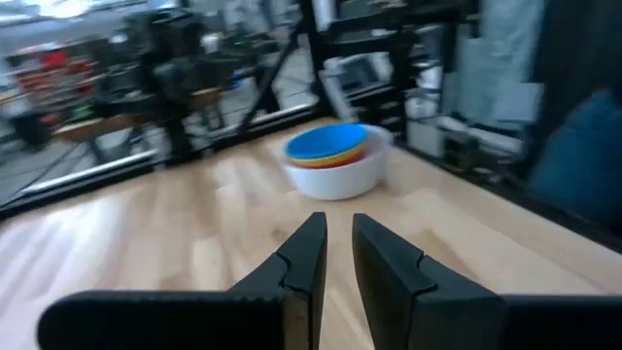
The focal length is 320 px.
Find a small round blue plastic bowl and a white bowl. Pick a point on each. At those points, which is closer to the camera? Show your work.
Small round blue plastic bowl: pixel (328, 140), depth: about 51.6 cm
White bowl: pixel (333, 184), depth: about 41.6 cm
Comparison: 41.6 < 51.6
Answer: white bowl
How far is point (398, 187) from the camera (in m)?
0.445
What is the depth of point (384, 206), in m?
0.411
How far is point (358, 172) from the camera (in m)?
0.409
